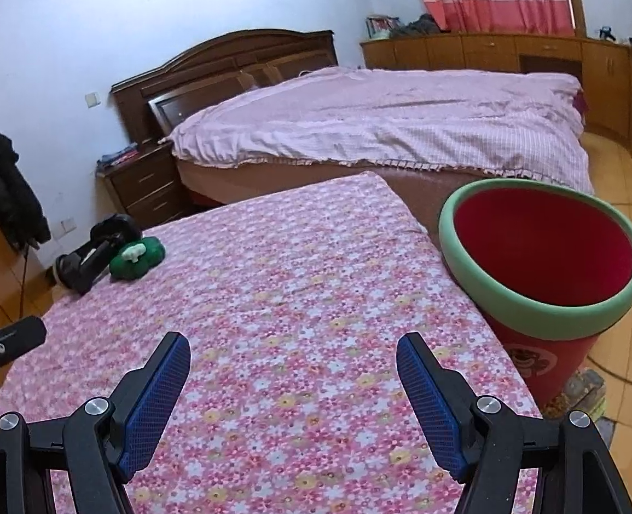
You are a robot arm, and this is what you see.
<question>ok so the point at <481, 97> and the pink flowered cloth located at <293, 310>, which one is further away from the camera in this shot</question>
<answer>Of the point at <481, 97> and the pink flowered cloth located at <293, 310>, the one sitting further away is the point at <481, 97>.</answer>
<question>So which is further, the point at <277, 63> or the point at <198, 100>?</question>
<answer>Of the pair the point at <277, 63> and the point at <198, 100>, the one farther out is the point at <277, 63>.</answer>
<question>Is distance camera to the point at <460, 318> smaller than 0.6 ft?</question>
<answer>nope</answer>
